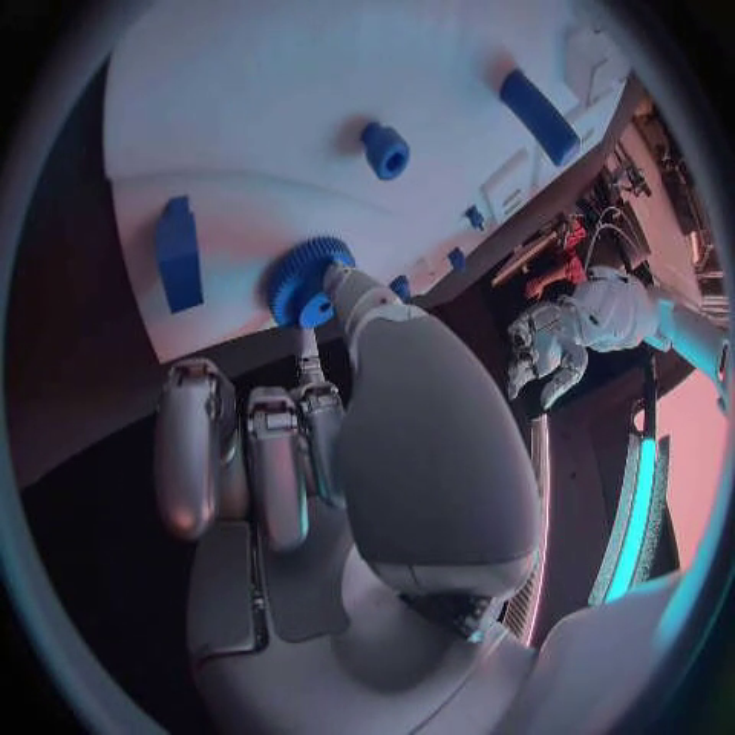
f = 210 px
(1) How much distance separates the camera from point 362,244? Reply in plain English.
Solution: It's about 13.5 cm away.
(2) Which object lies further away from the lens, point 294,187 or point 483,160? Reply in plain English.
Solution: I'd go with point 483,160.
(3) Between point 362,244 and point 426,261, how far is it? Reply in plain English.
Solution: ~10.9 cm
